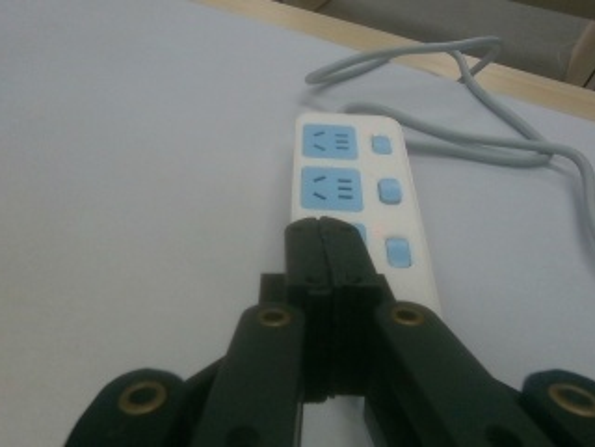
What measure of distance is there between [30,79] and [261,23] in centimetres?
22.5

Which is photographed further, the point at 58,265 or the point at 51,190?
the point at 51,190

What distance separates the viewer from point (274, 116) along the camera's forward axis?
0.318m

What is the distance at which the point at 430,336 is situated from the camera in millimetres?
67

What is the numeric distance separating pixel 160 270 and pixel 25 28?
341 mm

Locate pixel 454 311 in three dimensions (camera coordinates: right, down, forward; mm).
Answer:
(84, 47, 219)

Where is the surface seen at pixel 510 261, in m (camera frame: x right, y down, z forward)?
(0.125, 0.023, 0.243)

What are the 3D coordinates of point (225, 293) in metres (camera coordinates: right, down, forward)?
(-0.039, 0.038, 0.217)

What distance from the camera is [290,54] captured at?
1.249 feet

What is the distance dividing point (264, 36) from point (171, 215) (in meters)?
0.242

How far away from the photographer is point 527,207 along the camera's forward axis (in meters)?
0.272

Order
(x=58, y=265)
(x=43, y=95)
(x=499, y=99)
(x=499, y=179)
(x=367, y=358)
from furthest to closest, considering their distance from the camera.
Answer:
1. (x=499, y=99)
2. (x=43, y=95)
3. (x=499, y=179)
4. (x=58, y=265)
5. (x=367, y=358)

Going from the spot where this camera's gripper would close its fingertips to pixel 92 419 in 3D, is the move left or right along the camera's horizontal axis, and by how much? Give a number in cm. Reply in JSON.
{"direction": "left", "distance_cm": 3.1}

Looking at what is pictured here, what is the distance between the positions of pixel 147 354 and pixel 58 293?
6.4 centimetres

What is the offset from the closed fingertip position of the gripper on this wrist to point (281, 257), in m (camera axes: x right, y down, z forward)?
(-0.014, 0.013, 0.121)

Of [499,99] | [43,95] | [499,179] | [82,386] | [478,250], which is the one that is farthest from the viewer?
[499,99]

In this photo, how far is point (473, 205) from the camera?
0.270 meters

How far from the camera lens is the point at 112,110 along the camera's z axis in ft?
1.027

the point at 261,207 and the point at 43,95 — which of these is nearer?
the point at 261,207

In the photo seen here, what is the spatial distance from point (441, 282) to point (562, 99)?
28.7cm

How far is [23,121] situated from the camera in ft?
0.985

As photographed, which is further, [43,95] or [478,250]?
[43,95]

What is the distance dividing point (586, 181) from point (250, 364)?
0.295 metres

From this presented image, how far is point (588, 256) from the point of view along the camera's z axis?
0.817ft

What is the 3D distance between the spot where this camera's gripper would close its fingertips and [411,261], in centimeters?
10.4

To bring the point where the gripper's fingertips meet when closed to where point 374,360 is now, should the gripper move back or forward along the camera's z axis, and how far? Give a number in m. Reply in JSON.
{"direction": "back", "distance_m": 0.039}

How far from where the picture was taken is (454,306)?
0.727 ft
